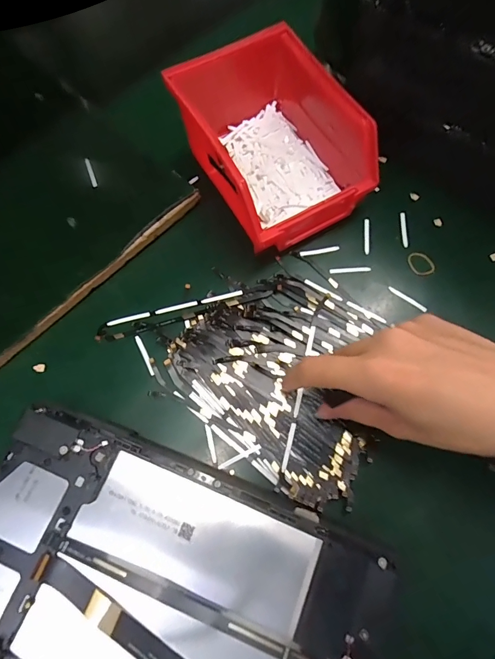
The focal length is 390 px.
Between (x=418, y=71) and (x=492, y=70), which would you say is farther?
(x=418, y=71)

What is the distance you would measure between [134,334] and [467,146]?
0.280 meters

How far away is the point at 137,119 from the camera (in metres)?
0.349

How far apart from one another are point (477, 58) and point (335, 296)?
0.559 ft

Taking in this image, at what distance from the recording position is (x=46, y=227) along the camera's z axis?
0.305 meters

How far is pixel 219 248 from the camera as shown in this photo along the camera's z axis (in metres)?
0.311

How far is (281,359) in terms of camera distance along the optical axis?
0.275m

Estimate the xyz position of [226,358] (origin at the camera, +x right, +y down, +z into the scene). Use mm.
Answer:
(-15, 21, 273)

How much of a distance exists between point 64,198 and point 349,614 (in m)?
0.346

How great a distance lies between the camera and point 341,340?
0.930 feet

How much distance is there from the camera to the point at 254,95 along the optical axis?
33.9cm

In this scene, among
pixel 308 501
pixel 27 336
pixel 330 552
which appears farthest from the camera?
pixel 27 336

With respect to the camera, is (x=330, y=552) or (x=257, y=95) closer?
(x=330, y=552)

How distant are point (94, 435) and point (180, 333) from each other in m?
0.089

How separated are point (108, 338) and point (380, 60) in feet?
0.911

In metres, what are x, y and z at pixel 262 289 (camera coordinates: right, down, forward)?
(0.012, -0.030, 0.297)

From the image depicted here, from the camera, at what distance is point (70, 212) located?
311 millimetres

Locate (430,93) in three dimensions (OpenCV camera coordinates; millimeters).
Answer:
(128, -166, 271)

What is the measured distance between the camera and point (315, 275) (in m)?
0.302

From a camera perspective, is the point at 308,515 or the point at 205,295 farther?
the point at 205,295

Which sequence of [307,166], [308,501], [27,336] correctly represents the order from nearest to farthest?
[308,501] < [27,336] < [307,166]

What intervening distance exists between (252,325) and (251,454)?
9.0cm

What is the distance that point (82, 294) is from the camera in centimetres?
28.9
